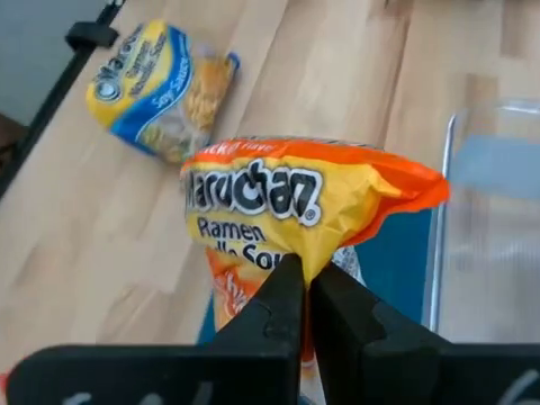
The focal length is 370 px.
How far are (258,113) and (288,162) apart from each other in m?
0.266

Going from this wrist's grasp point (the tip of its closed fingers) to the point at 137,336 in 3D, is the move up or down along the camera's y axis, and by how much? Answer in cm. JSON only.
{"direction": "down", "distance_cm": 8.4}

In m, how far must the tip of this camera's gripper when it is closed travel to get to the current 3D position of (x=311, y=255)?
0.018

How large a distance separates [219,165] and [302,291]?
0.056m

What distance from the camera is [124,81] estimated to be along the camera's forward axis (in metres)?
0.281

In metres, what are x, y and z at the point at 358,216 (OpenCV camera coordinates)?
(0.022, 0.004, 0.092)

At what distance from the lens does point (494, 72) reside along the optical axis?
353 millimetres

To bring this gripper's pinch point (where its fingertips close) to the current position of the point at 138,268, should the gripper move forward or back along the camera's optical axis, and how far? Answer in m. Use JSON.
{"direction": "forward", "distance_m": 0.194}

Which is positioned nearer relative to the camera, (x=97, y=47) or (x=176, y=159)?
(x=176, y=159)

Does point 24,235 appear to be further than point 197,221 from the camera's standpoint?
Yes

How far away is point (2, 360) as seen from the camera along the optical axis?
0.919 feet

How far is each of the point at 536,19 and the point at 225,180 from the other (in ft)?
1.409

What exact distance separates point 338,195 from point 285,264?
0.023m

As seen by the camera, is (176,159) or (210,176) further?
(176,159)

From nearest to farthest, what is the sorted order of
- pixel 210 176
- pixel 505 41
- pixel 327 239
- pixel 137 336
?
pixel 327 239 → pixel 210 176 → pixel 137 336 → pixel 505 41

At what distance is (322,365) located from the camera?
8.5cm

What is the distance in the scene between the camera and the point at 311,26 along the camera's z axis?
1.305ft

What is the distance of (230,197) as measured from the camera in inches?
4.47

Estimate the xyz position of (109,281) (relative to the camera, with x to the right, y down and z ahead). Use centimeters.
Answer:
(-13.1, 6.5, 29.9)

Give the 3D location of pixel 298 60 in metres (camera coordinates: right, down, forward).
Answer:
(0.030, -0.148, 0.380)

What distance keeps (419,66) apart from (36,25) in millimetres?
423

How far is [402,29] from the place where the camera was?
38.4 cm

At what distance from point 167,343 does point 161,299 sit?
3.4 centimetres

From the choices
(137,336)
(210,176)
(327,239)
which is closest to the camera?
(327,239)

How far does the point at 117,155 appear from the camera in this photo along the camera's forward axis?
0.348m

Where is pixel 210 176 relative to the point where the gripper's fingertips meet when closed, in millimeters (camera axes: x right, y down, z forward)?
(-32, -28, 12)

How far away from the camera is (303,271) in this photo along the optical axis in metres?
0.091
